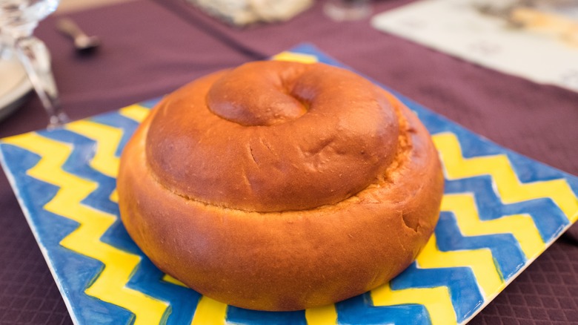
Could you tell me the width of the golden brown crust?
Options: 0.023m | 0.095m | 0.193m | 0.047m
0.193m
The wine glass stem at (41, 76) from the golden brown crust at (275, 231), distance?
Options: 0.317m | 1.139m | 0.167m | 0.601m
0.317m
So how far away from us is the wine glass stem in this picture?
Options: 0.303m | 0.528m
0.528m
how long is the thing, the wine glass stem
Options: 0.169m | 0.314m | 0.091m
0.091m
